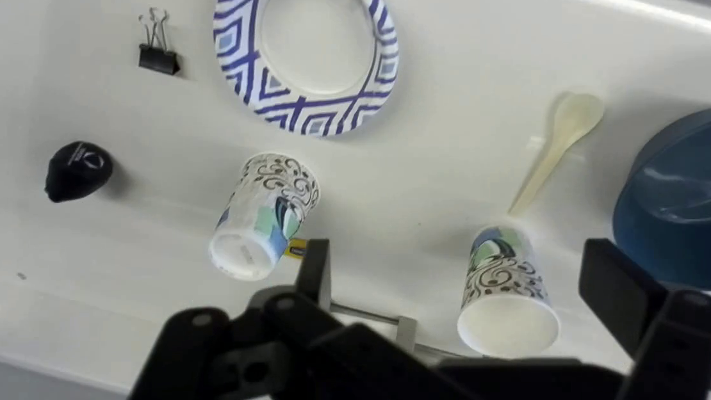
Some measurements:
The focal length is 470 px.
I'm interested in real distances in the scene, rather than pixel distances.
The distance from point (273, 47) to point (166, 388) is 36.3 centimetres.
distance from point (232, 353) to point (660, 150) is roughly 38.0 centimetres
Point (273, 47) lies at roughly 40.8 centimetres from the camera.
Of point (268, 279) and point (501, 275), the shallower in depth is point (501, 275).
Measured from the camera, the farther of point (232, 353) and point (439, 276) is point (439, 276).
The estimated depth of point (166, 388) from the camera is 8.8 centimetres.
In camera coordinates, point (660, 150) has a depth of 36.6 centimetres.
